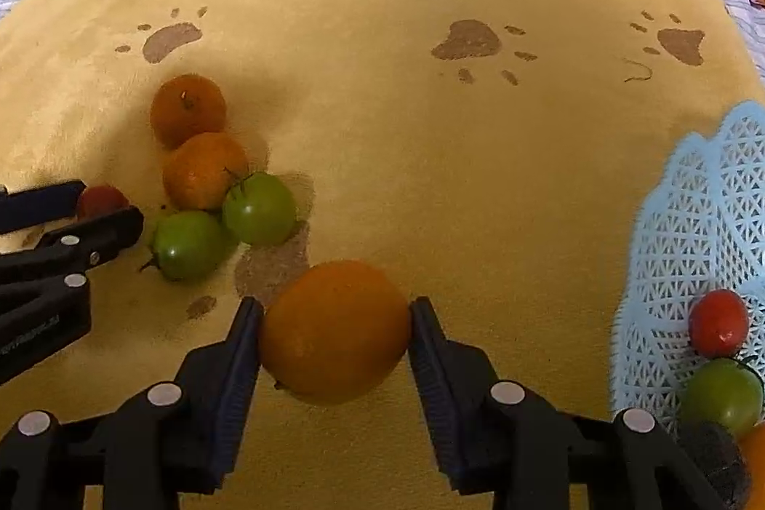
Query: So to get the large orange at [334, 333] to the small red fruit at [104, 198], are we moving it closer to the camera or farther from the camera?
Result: farther
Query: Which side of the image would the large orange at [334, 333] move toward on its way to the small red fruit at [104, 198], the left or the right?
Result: left
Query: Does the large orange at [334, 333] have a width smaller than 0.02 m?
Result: no
